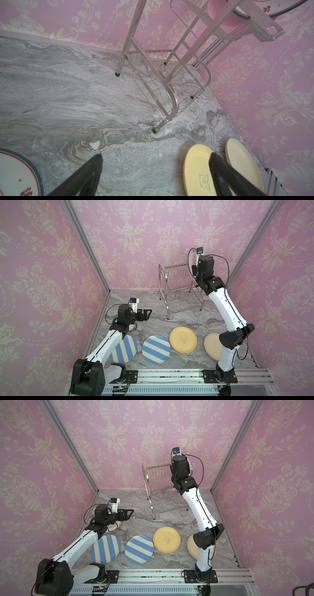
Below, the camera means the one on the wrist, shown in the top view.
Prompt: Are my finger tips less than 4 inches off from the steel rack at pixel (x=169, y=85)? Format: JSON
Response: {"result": false}

